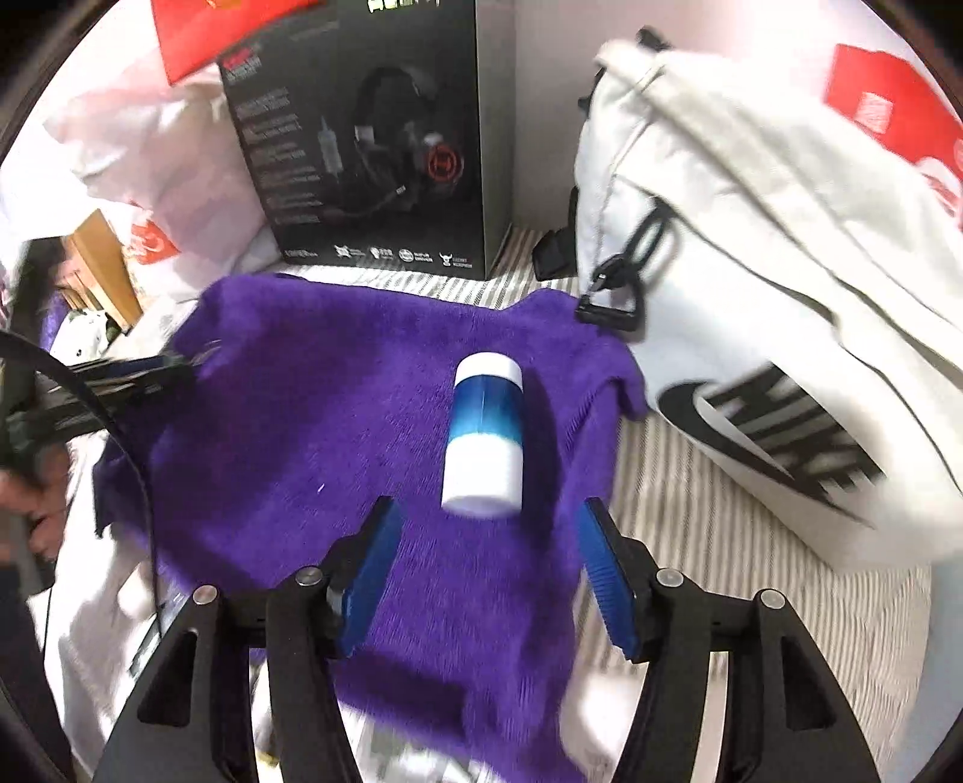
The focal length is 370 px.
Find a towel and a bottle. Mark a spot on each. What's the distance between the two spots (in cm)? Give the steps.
Towel: pixel (337, 386), depth ≈ 22.1 cm
Bottle: pixel (485, 434), depth ≈ 16.2 cm
Gap in the image plane ≈ 9.8 cm
Depth gap = 22.1 - 16.2 = 5.9 cm
Total distance = sqrt(gap in the image plane^2 + depth gap^2) = sqrt(9.8^2 + 5.9^2) = 11.4 cm
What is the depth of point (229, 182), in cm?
21.7
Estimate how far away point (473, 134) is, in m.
0.177
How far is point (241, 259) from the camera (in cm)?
28.5
